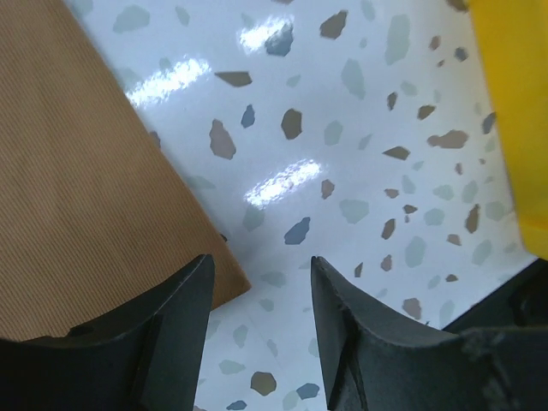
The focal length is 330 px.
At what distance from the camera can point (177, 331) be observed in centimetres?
9.0

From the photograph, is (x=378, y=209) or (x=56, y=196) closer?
(x=56, y=196)

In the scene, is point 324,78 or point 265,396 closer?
point 324,78

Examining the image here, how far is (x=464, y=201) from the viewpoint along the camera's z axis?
0.737 feet

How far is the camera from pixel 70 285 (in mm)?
163

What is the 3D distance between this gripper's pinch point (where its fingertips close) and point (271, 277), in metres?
0.048

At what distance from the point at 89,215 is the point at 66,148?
1.28 inches

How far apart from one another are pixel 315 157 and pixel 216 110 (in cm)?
6.0

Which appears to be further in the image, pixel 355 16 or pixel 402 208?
pixel 402 208

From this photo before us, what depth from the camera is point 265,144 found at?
179 millimetres

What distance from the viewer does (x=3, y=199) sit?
5.84 inches

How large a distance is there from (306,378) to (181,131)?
0.168 metres

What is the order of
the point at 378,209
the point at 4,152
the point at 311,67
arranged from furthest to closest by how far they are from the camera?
1. the point at 378,209
2. the point at 311,67
3. the point at 4,152

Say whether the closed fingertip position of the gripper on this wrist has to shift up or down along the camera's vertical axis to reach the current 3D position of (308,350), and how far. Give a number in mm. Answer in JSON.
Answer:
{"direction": "down", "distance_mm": 65}

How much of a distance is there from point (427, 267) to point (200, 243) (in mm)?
152

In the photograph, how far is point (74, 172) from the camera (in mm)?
155

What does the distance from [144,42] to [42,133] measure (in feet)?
0.203

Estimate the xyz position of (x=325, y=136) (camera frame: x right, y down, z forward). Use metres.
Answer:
(0.026, -0.040, 0.188)

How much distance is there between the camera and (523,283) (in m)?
0.254

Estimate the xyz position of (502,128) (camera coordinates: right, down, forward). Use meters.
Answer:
(0.145, -0.052, 0.214)

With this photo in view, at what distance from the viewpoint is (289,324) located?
0.665 ft

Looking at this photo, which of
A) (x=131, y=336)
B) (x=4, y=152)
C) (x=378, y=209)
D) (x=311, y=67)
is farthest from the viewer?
(x=378, y=209)

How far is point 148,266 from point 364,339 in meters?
0.137

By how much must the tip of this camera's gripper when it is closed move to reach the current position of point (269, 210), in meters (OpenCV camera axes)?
(0.003, -0.023, 0.038)

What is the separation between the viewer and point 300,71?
6.99 inches

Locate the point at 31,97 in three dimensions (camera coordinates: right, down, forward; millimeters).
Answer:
(-109, -49, 145)

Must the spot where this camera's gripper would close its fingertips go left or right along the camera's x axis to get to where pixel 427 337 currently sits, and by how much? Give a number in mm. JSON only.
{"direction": "right", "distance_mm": 36}
